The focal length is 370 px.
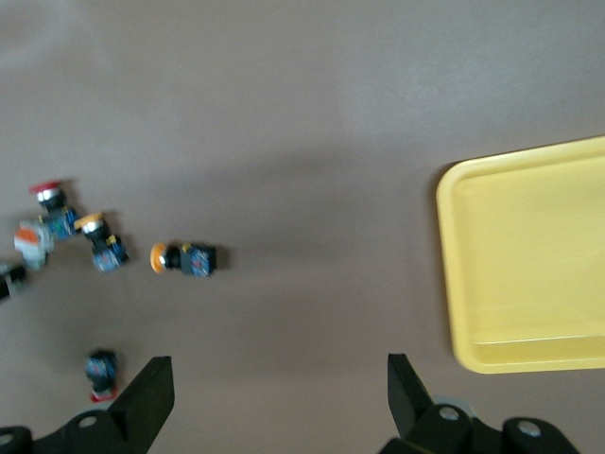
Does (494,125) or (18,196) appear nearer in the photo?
(494,125)

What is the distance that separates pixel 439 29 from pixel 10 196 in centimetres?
61.4

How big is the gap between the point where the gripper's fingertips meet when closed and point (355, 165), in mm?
311

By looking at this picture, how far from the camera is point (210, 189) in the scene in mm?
475

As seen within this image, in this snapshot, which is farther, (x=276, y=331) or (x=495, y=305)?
(x=276, y=331)

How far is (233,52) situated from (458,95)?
10.18 inches

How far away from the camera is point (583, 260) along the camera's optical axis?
16.49 inches

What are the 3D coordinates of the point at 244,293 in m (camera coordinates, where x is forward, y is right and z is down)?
(0.508, -0.084, 0.090)

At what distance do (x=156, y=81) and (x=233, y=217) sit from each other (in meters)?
0.191

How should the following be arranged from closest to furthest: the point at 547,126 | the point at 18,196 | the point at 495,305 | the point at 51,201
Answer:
the point at 547,126 → the point at 495,305 → the point at 51,201 → the point at 18,196

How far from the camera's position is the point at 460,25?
37.6 cm

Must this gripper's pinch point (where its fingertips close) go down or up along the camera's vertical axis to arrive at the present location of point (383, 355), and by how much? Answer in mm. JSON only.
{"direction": "down", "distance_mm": 113}

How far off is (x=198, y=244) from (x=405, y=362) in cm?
40.7

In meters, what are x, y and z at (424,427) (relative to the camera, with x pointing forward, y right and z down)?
(0.099, 0.033, 0.054)

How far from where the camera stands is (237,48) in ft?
1.384

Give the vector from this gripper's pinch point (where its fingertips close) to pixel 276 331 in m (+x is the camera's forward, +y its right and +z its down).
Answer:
(0.352, -0.029, 0.085)

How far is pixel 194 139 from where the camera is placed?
46.0cm

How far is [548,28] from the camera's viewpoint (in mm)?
364

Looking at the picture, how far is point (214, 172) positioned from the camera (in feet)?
1.536

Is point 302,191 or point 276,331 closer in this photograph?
point 302,191

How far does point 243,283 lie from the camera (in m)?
0.504

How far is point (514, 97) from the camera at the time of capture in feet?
1.265

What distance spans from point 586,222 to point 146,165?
0.536 meters

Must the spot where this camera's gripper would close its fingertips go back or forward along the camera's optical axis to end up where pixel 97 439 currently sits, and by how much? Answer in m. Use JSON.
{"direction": "back", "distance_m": 0.068}

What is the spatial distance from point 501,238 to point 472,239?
0.033m

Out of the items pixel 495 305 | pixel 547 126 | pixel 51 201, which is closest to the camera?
pixel 547 126

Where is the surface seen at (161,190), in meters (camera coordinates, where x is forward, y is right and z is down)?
(0.488, -0.192, -0.051)
